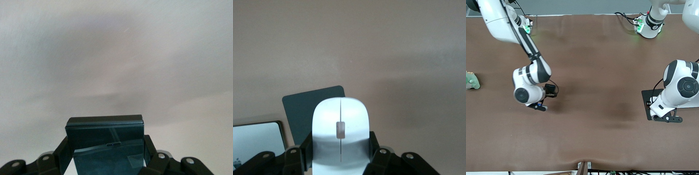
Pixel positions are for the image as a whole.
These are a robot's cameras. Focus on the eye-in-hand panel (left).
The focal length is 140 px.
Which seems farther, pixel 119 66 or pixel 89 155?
pixel 119 66

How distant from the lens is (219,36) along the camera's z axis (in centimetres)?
16.1

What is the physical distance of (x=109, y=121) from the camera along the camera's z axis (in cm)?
13.0

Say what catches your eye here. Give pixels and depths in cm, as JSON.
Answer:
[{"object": "phone", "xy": [106, 140], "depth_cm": 13.4}]

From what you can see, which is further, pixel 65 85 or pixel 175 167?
pixel 65 85

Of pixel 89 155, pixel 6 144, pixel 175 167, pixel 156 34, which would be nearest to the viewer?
pixel 175 167

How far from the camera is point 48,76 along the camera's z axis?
7.40 inches

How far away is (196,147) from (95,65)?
22.9 cm

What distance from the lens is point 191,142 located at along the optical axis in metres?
0.25

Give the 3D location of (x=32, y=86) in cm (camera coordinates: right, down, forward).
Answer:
(-11.8, -0.3, 19.5)

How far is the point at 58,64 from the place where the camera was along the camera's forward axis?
0.18 meters

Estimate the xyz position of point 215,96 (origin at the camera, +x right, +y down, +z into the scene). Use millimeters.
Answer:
(140, 11, 200)

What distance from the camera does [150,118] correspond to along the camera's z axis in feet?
0.72

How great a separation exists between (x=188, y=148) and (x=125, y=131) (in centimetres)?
18.7

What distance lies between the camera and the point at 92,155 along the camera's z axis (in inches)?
5.53

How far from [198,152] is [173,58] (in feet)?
0.64

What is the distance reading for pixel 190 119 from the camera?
0.724 feet

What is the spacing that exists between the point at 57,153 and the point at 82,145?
0.03 m
